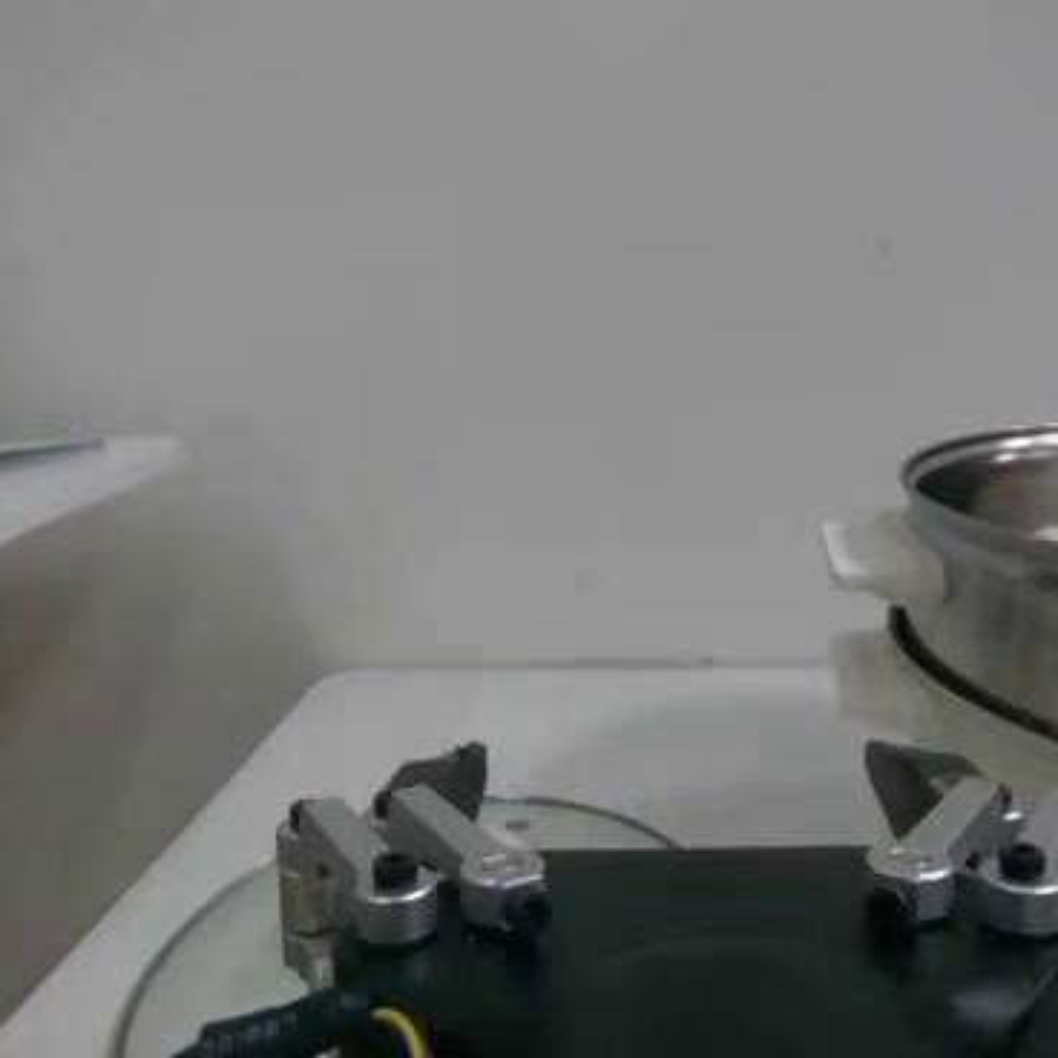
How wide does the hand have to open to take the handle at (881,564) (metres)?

Roughly 0.043 metres.

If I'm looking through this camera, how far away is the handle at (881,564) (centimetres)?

Depth: 39.2 centimetres.

